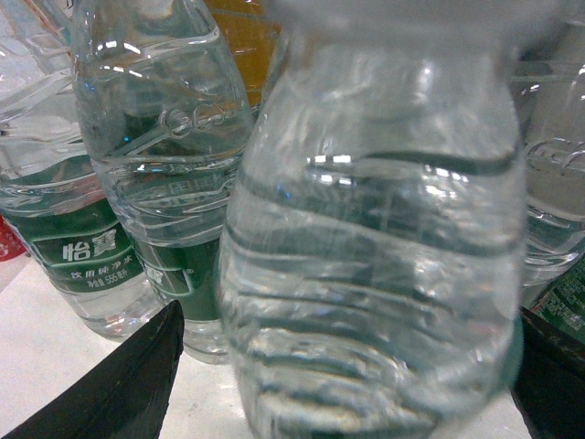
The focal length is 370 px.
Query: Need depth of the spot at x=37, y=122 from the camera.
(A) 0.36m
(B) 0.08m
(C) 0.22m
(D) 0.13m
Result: D
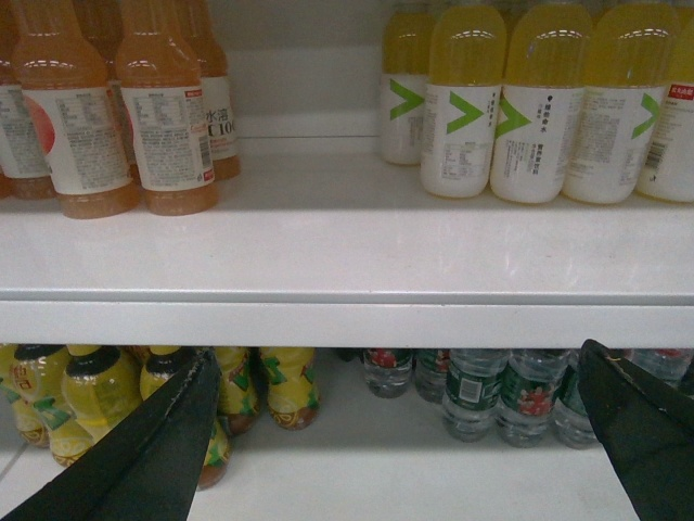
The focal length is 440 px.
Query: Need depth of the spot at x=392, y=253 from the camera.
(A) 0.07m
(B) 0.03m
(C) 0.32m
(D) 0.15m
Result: C
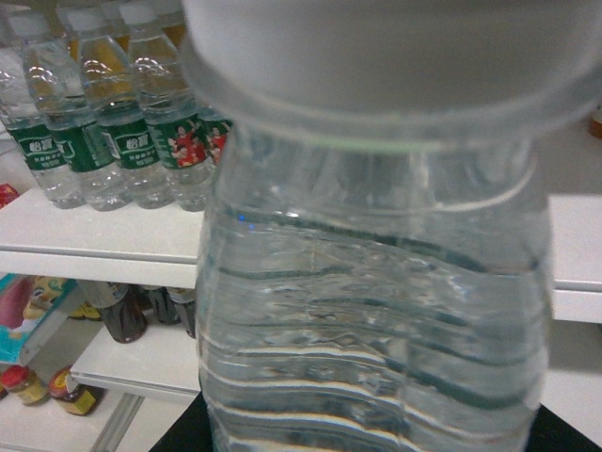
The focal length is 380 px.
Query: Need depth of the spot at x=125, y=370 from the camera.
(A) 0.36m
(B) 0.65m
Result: B
